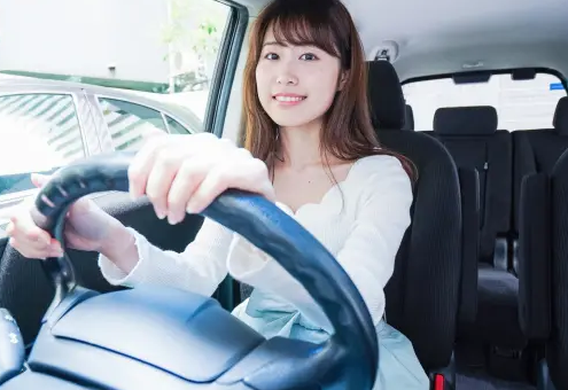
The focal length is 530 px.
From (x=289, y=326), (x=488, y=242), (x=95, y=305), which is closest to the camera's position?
(x=95, y=305)

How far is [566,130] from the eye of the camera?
2.88 m

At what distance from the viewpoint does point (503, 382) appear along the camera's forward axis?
2293 millimetres

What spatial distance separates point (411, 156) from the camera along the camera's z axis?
4.37 ft

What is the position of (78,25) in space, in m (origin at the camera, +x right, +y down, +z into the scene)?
(-0.54, -0.44, 1.36)

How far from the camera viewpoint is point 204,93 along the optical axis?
6.66 ft

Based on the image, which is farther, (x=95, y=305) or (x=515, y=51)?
(x=515, y=51)

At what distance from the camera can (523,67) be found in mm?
3580

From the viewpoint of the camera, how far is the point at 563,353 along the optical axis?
44.9 inches

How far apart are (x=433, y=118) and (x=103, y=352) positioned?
3243 millimetres

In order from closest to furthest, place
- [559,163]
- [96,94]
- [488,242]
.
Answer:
[559,163] < [96,94] < [488,242]

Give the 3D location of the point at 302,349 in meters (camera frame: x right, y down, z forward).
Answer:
(0.02, 0.13, 0.44)

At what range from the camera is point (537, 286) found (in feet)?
4.00

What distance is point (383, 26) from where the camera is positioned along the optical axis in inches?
105

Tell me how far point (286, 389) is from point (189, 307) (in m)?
0.12

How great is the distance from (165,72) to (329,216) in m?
1.03

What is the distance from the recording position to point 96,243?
0.69 meters

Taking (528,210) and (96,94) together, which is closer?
(528,210)

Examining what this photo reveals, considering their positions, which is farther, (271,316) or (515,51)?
(515,51)

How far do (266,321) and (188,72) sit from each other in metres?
1.14

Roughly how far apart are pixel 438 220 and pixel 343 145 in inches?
12.2

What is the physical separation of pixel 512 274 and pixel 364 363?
2471 millimetres

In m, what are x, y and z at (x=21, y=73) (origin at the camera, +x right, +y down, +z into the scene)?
(-0.69, -0.32, 1.38)
